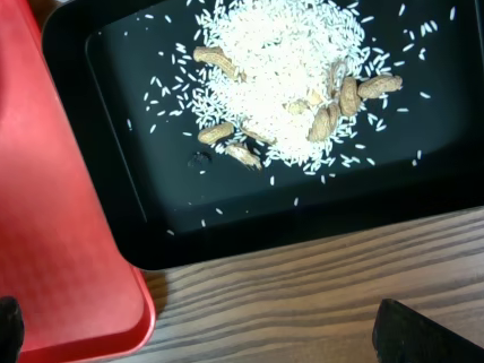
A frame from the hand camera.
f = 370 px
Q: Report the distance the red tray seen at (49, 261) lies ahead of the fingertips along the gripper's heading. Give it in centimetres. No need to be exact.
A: 19 centimeters.
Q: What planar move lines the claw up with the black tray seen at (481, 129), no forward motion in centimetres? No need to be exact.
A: Right: 18 centimeters / up: 0 centimeters.
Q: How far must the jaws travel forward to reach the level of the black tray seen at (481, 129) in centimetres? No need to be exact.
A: 15 centimeters.
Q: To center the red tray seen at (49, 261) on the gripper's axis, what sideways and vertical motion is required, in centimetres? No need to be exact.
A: Left: 13 centimeters / down: 13 centimeters.
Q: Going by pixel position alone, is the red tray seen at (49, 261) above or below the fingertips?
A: Above.
